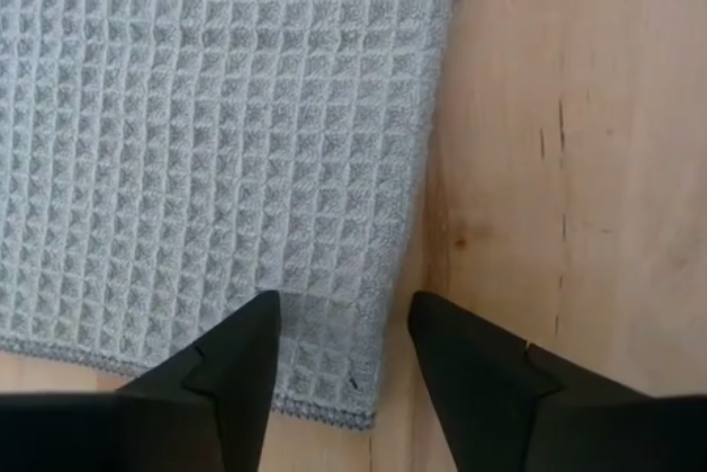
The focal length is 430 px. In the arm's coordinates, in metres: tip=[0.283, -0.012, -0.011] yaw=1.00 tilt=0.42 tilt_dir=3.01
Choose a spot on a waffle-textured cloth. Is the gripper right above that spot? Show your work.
Waffle-textured cloth: at (157, 151)
Spot straight below the gripper: (350, 314)
Offset right in the image ≈ -0.051 m
Offset up in the image ≈ 0.044 m
Image right, in the arm's axes = (cos(yaw), sin(yaw)) = (cos(1.00), sin(1.00)) = (0.540, 0.841)
Image up, in the arm's axes = (-sin(yaw), cos(yaw)) = (-0.841, 0.540)
Move = offset right × image right + offset up × image up = -0.051 × (0.540, 0.841) + 0.044 × (-0.841, 0.540) = (-0.065, -0.019) m
Goal = tip + move = (0.283, -0.012) + (-0.065, -0.019) = (0.218, -0.031) m
Distance to move = √((-0.065)² + (-0.019)²) = 0.068 m
Lined up (within 0.02 m)? 0.068 ≥ 0.02, so no
